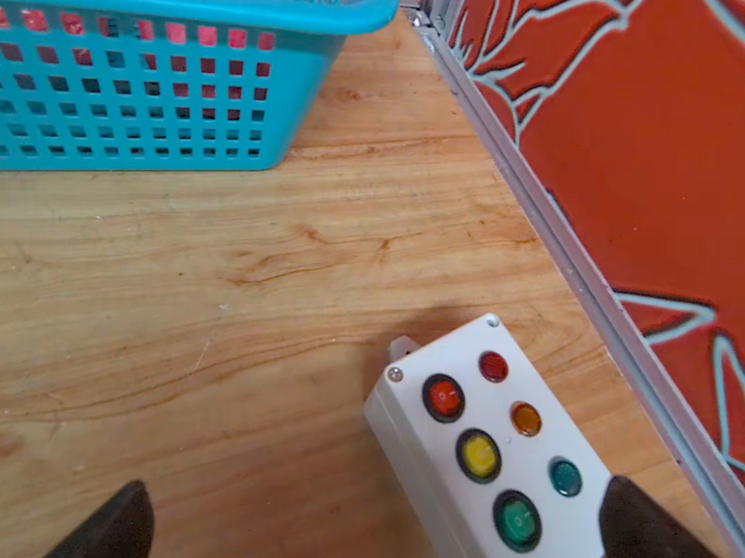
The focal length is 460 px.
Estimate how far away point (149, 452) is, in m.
0.164
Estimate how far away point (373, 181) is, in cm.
28.0
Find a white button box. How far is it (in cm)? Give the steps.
Position in the image: (489, 466)
Edges: (420, 520), (582, 435)
Span in pixels = sqrt((582 - 420)^2 + (520 - 435)^2) = 183 px
Actual span ≈ 6.6 cm
Depth = focal length * actual span / span in pixels = 460 * 6.6 / 183 = 16.6 cm
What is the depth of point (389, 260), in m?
0.244
